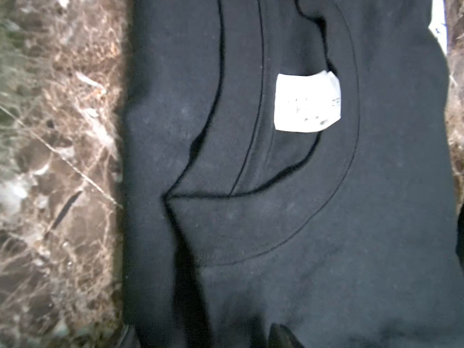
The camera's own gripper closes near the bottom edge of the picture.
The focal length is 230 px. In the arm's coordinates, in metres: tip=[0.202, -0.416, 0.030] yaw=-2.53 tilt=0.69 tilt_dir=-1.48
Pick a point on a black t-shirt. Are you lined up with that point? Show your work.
Black t-shirt: at (307, 224)
Going straight down, the gripper lands at: (202, 335)
Gap right in the image ≈ 0.050 m
Gap up in the image ≈ 0.042 m
Image right, in the arm's axes = (cos(yaw), sin(yaw)) = (cos(-2.53), sin(-2.53)) = (-0.819, -0.574)
Image up, in the arm's axes = (-sin(yaw), cos(yaw)) = (0.574, -0.819)
Move = gap right · image right + gap up · image up = 0.050 · (-0.819, -0.574) + 0.042 · (0.574, -0.819) = (-0.017, -0.063) m
Target = tip + move = (0.202, -0.416) + (-0.017, -0.063) = (0.185, -0.479) m
Length of the move = √((-0.017)² + (-0.063)²) = 0.065 m
Lined up (within 0.02 m)? 0.065 ≥ 0.02, so no
